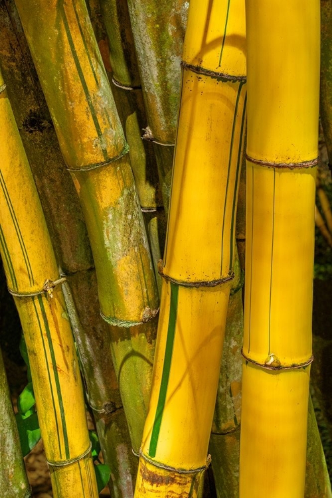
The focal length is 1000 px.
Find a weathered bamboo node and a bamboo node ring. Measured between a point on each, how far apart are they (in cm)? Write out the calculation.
Weathered bamboo node: pixel (284, 164), depth ≈ 110.8 cm
Bamboo node ring: pixel (174, 468), depth ≈ 127.8 cm
Offset across the image ≈ 39.3 cm
Depth offset = 127.8 − 110.8 = 17.0 cm
Total distance = √(offset across the image² + depth offset²) = √(39.3² + 17.0²) = 42.8 cm
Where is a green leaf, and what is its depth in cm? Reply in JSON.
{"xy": [28, 431], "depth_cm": 160.9}
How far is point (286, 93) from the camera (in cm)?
107.4
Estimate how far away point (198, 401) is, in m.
1.26
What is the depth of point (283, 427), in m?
1.21
